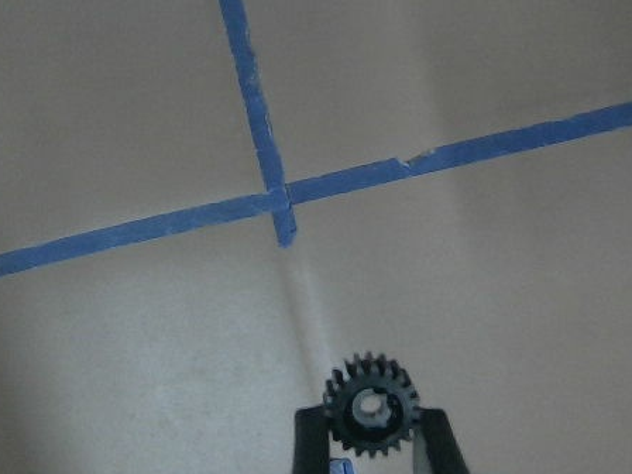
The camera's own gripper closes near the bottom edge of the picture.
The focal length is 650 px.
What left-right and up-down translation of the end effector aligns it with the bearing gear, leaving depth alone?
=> 0.000m right and 0.012m up
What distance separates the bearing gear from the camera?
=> 0.156m
